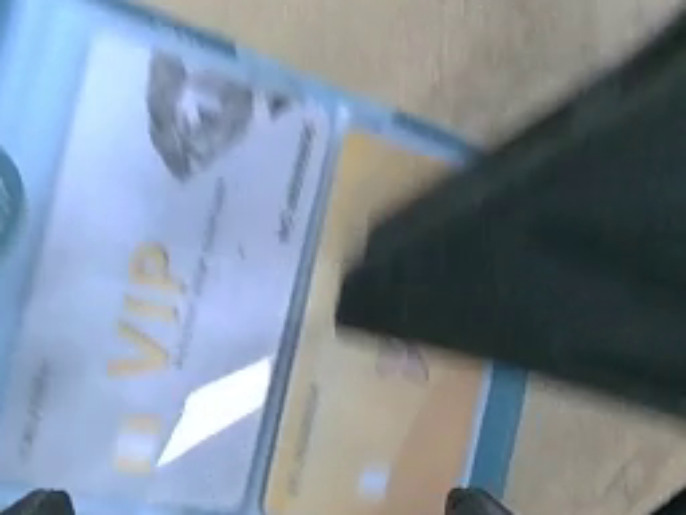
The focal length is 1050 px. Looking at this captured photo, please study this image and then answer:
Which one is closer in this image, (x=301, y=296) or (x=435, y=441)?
(x=301, y=296)

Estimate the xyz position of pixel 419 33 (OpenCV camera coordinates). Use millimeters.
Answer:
(18, -52, 250)

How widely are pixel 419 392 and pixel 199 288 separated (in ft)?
0.213

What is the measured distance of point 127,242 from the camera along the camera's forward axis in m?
0.200

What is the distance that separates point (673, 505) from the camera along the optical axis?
312mm

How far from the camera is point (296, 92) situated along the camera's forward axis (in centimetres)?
21.9

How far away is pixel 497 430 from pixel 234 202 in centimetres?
9.5

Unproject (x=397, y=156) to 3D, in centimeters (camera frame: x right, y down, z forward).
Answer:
(1.2, -2.3, 24.2)

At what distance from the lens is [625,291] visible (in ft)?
0.539

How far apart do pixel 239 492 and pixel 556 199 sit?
9.7 centimetres

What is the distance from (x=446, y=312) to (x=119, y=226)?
68mm

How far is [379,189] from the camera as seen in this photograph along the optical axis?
239 millimetres

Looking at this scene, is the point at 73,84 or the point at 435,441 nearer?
the point at 73,84

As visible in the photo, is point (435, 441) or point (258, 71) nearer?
point (258, 71)

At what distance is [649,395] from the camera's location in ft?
0.538

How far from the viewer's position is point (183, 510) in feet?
0.692

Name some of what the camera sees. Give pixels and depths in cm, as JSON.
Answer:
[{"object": "gold card", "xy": [381, 422], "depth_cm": 24.0}, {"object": "pale card", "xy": [146, 288], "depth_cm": 20.3}]

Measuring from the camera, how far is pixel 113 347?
0.654 ft
